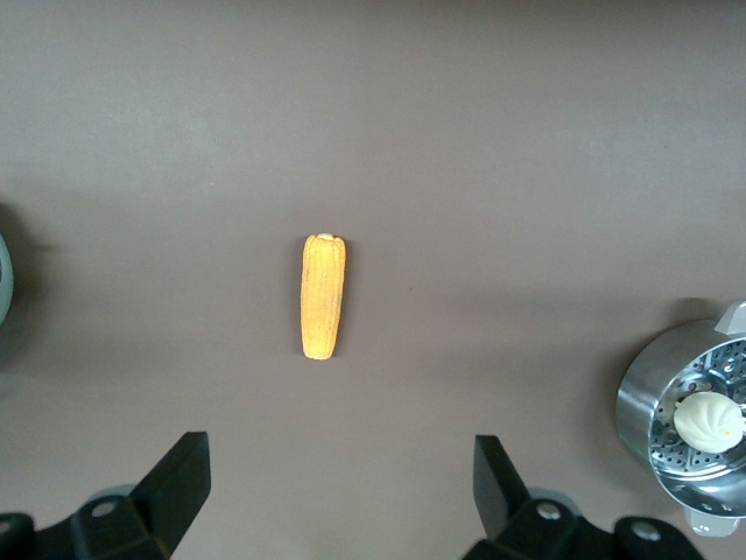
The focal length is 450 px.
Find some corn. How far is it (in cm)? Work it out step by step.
Position in the image: (323, 295)
Edges: (317, 360), (326, 234)
Size in the image = √((326 − 317)² + (360 − 234)²) = 126 px
Actual size ≈ 15.6 cm
Depth = focal length × actual size ÷ size in the image = 450 × 15.6 ÷ 126 = 55.7 cm
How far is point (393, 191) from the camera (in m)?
0.560
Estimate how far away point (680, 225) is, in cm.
57.3
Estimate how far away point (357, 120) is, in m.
0.544
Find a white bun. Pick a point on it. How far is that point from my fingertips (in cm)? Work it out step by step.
Where the fingertips would meet: at (346, 446), depth ≈ 16.4 cm
White bun: at (709, 420), depth ≈ 58.2 cm
Ahead = object depth − fingertip depth = 58.2 − 16.4 = 41.8 cm
Right of the fingertips ≈ 44.5 cm
Down from the fingertips ≈ 12.1 cm
Distance = √(ahead² + right² + down²) = √(41.8² + 44.5² + 12.1²) = 62.2 cm
